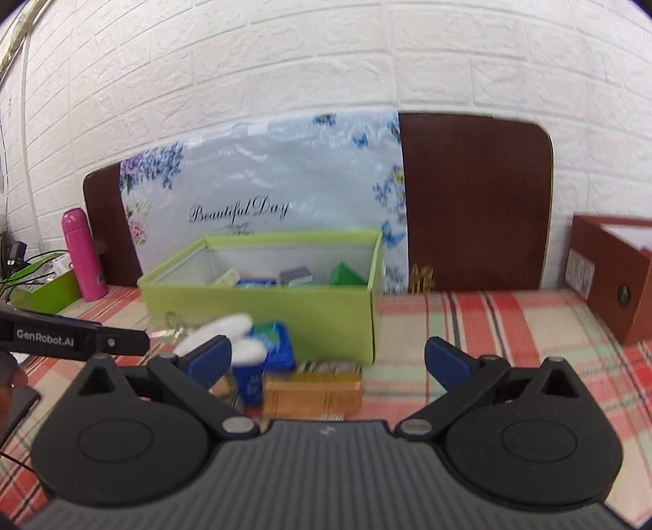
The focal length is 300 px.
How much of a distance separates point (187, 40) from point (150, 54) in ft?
0.281

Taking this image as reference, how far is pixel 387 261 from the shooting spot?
406mm

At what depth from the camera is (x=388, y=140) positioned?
0.346 m

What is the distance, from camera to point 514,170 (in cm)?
32.2

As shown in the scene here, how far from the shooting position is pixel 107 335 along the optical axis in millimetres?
149

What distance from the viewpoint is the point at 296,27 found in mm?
323

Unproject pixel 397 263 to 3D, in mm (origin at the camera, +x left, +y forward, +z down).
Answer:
(-95, 406, -3)

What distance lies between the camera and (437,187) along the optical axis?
0.356m

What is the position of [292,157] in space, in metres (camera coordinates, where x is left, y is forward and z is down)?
(0.045, 0.378, -0.143)

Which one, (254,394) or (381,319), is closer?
(254,394)

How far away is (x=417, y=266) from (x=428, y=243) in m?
0.036

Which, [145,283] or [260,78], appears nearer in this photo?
[145,283]

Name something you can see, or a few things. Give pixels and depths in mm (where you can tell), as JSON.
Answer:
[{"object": "brown box", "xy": [611, 272]}, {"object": "blue pack", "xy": [275, 346], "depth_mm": 247}, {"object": "pink bottle", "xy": [84, 252], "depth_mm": 473}, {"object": "lime-green box", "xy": [326, 310], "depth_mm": 265}, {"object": "amber box", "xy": [313, 393], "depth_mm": 225}, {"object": "brown headboard", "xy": [472, 196], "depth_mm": 349}]

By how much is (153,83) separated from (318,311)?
1.567 ft

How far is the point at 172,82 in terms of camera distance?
38.4cm

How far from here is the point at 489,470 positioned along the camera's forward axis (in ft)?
0.129

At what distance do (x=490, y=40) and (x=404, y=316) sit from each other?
1.286 feet

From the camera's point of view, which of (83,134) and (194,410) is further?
(83,134)
